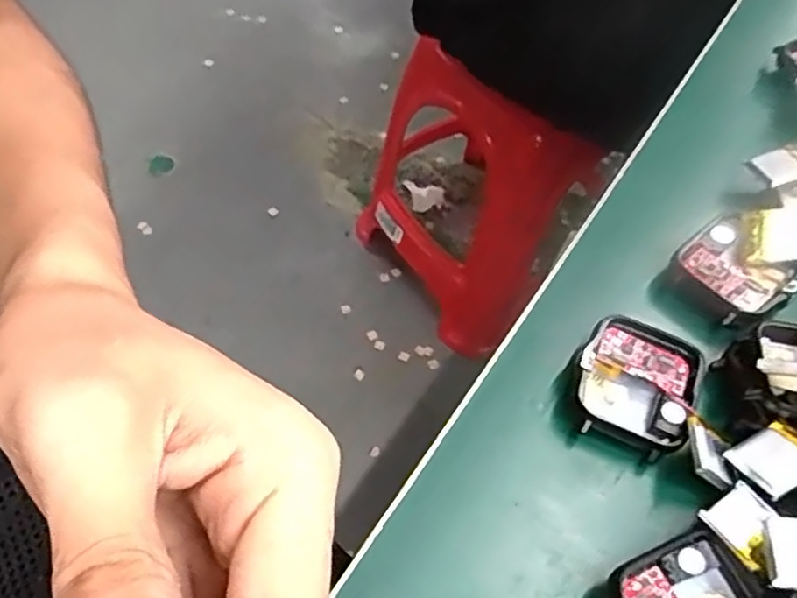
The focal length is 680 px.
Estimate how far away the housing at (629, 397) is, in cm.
22.4
